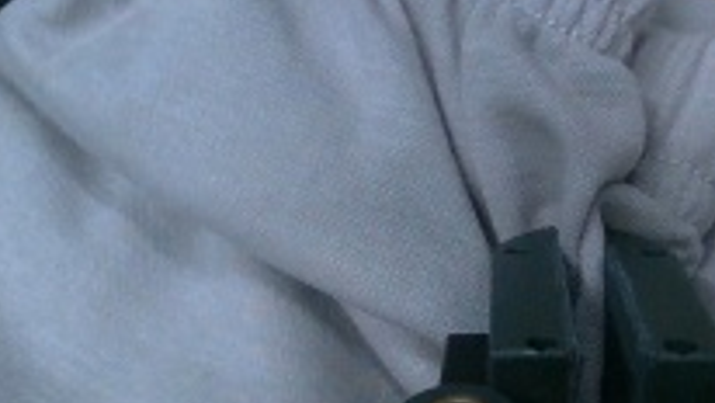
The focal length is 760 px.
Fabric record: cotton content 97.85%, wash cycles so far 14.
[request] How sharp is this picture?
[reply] Soft and a bit blurry
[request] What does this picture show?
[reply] It shows a close-up of rumpled grey cloth with a pair of dark gripper fingers at the lower right.
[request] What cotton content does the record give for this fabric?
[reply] 97.85%
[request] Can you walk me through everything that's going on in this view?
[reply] Soft, pale grey fabric fills nearly the whole view, lying in loose folds with stitched, gathered edges at the upper right. At the lower right, two dark gripper fingers reach in, with a fold of the fabric between them.
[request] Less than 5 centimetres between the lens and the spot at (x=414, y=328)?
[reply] no
